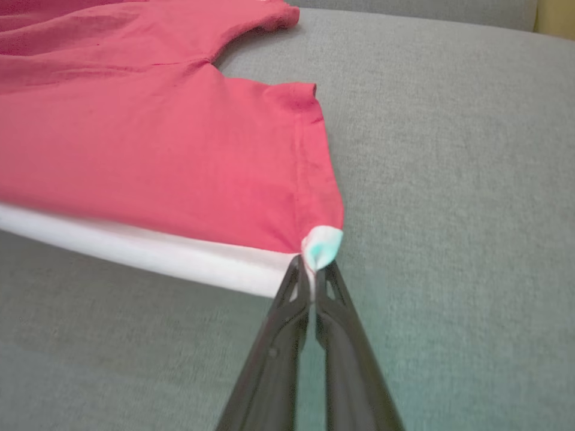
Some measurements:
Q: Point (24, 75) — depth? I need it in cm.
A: 22.8 centimeters
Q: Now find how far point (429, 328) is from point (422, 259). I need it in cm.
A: 3.7 centimeters
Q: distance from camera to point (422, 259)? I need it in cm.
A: 15.7 centimeters
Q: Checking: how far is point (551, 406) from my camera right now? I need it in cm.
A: 12.2 centimeters
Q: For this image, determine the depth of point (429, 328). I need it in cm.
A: 14.1 centimeters
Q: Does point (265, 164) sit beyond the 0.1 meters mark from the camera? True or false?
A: True
